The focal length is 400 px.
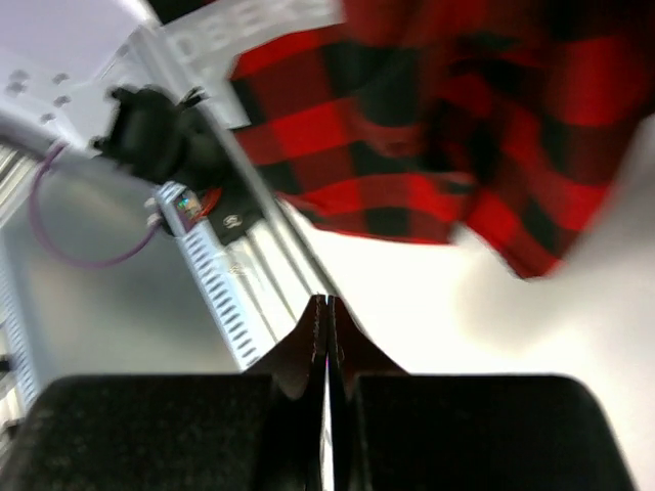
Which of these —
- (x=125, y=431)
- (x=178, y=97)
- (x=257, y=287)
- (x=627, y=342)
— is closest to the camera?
(x=125, y=431)

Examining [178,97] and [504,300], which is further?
[178,97]

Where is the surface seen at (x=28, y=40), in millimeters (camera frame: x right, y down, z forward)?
(-417, -288, 545)

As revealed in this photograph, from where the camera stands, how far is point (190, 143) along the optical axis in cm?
39.4

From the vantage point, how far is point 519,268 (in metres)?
0.297

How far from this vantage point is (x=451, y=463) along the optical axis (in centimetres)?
3.0

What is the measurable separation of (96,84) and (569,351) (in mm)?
446

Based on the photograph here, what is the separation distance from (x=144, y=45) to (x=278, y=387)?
69.8 cm

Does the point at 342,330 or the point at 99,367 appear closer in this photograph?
the point at 342,330

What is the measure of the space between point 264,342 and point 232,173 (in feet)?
0.640

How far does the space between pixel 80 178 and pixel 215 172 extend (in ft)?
1.049

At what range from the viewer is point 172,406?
0.033 meters

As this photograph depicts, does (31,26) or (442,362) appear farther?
(31,26)

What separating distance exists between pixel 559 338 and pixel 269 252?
283 millimetres

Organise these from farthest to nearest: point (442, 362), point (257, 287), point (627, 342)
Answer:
1. point (257, 287)
2. point (442, 362)
3. point (627, 342)

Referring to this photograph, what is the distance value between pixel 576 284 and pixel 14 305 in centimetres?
79.0

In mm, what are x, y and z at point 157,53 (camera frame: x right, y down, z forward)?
(-254, -286, 579)

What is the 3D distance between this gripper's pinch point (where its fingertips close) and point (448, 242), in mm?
226

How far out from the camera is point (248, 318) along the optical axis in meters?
0.435

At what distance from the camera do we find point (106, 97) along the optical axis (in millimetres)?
349

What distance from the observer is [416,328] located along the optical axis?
354 millimetres

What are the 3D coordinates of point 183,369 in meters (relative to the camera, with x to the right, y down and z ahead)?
(-0.173, 0.140, 0.467)

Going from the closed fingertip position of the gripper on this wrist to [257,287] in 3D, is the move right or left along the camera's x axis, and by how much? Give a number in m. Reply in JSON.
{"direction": "left", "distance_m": 0.079}

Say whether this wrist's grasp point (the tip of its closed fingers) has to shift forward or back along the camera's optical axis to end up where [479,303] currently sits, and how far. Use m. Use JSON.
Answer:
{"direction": "forward", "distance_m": 0.184}

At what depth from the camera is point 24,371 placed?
2.002 ft

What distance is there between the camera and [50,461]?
0.030 m

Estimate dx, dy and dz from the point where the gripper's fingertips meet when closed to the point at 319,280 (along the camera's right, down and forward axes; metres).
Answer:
(-0.010, 0.012, 0.254)
